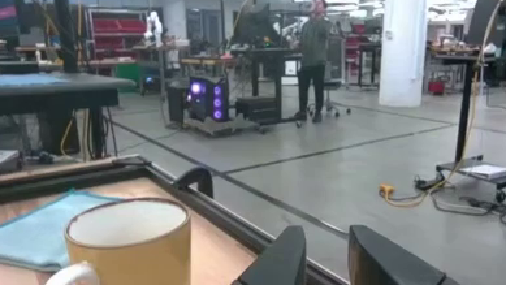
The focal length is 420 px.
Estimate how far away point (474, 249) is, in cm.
228.4
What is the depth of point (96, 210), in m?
0.352
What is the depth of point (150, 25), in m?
5.172
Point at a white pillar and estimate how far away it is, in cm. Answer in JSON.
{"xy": [401, 22], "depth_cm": 506.6}
